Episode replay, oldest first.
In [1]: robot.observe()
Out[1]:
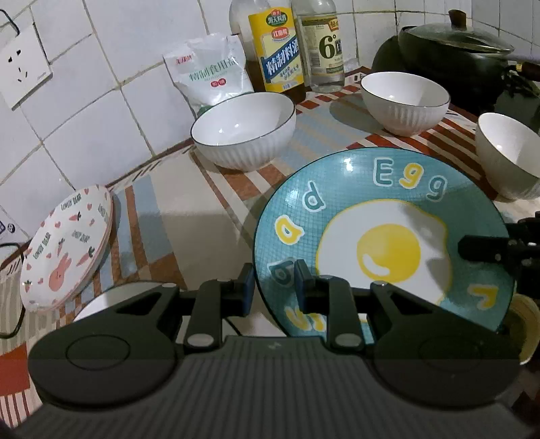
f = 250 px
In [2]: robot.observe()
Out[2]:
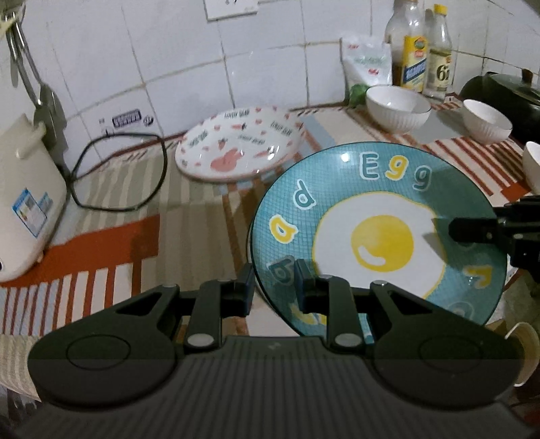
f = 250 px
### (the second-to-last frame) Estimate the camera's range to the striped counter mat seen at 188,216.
10.2 inches

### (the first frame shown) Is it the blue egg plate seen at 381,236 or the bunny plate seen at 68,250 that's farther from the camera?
the bunny plate

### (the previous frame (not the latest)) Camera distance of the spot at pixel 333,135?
12.1 inches

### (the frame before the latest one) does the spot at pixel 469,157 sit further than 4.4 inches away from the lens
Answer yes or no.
yes

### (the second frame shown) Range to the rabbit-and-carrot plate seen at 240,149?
15.2 inches

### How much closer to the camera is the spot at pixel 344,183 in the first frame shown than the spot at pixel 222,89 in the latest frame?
8.5 inches

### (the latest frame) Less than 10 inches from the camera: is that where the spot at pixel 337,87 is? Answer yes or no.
no

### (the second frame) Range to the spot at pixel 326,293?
4.0 inches

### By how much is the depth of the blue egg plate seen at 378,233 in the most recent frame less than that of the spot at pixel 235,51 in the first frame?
5.0 inches

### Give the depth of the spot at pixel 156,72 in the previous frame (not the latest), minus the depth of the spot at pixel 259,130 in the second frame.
-4.7 inches

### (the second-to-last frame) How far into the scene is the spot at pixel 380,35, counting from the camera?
17.4 inches

